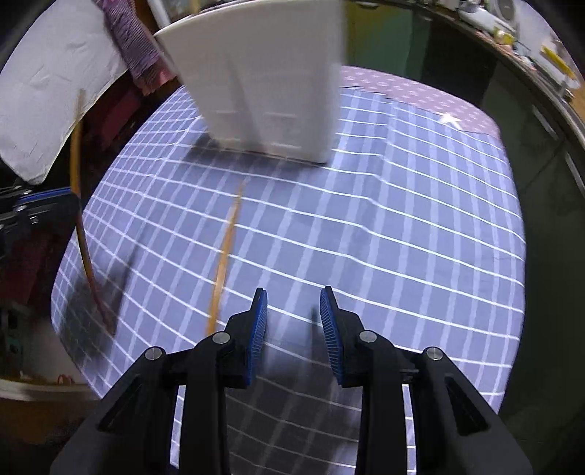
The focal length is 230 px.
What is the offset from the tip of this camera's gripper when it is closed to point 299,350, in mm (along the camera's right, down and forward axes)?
(6, 44, 23)

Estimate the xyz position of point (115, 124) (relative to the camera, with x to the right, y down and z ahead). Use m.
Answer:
(-0.998, -0.669, 0.858)

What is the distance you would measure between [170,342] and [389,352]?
17.9cm

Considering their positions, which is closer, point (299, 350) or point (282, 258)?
point (299, 350)

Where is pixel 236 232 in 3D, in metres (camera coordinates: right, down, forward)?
(-0.048, -0.008, 0.196)

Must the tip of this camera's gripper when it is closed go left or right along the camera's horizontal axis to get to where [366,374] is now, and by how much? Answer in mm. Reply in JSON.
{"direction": "right", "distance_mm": 25}

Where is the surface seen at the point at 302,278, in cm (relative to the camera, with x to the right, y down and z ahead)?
(0.9, 2.9, 17.4)

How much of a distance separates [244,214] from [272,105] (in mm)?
100

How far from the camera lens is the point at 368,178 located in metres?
0.199

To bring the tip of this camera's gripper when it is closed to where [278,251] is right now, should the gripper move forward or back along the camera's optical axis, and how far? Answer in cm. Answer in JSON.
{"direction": "forward", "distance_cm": 5.5}

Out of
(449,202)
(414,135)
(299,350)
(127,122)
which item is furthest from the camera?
(127,122)

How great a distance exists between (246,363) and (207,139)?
10.56 inches

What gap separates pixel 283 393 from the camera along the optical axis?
141 millimetres

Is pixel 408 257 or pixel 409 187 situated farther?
pixel 409 187

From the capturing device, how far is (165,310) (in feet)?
0.580

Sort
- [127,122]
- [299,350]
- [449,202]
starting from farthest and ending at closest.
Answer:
[127,122] → [449,202] → [299,350]

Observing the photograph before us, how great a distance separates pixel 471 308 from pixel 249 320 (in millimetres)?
182

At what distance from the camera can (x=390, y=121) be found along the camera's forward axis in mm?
228

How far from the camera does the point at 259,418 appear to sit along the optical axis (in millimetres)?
134

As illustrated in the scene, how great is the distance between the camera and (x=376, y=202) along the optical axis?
0.189 meters

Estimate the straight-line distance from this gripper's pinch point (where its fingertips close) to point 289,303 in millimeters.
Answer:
40

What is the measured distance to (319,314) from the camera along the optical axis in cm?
16.1

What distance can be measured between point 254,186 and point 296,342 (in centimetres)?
14.6

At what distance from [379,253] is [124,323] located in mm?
256

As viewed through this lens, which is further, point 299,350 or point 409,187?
point 409,187

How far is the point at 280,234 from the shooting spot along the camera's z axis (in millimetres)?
190

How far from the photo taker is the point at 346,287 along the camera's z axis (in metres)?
0.166
